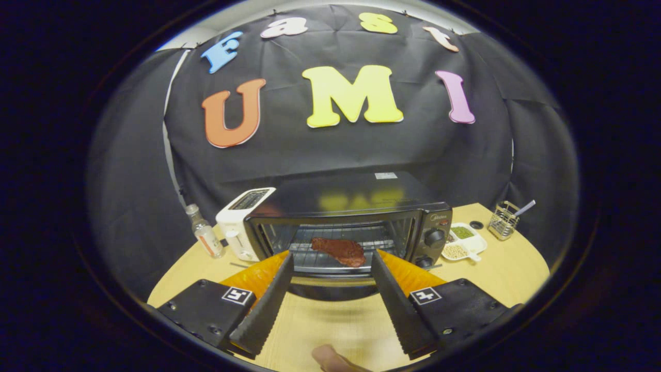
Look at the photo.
A string stretched from the toaster oven near (351,217) to the small bottle near (205,232) would measure 394 millimetres.
From the lens, the toaster oven near (351,217) is about 220 millimetres away.
The z-distance from the camera to the reddish-brown steak near (339,250) is 313 millimetres.
